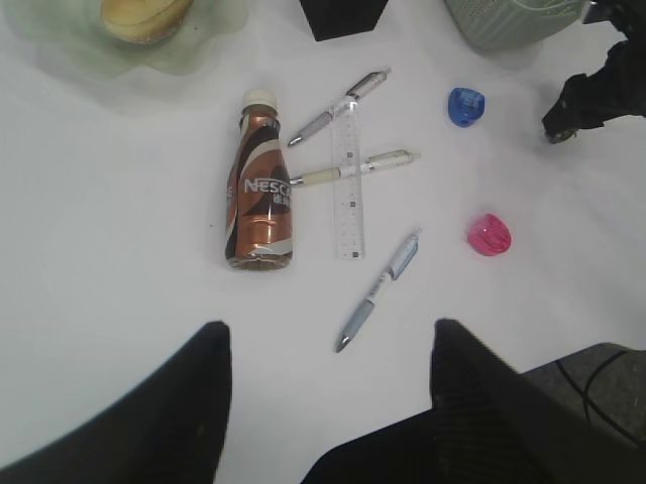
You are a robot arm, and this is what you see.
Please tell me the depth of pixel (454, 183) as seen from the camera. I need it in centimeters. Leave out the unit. 52.4
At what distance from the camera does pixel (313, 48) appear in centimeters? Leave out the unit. 52.7
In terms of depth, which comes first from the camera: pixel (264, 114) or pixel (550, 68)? pixel (264, 114)
